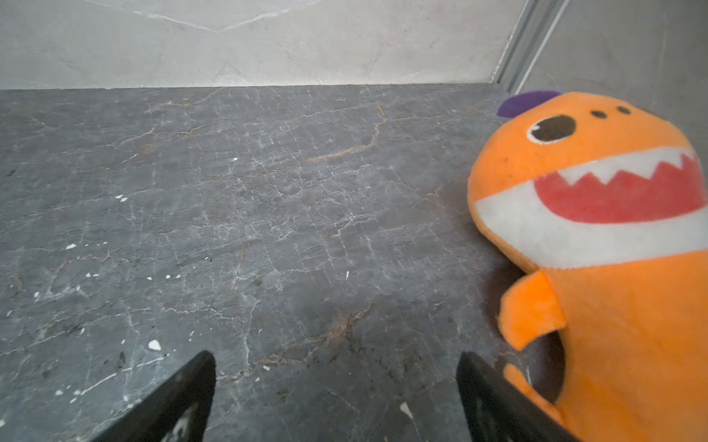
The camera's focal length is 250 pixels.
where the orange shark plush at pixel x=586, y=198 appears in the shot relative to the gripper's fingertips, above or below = above
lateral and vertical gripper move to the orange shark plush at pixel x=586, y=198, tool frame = right 138 mm, up 37 mm
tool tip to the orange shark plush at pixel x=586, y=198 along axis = 63 mm
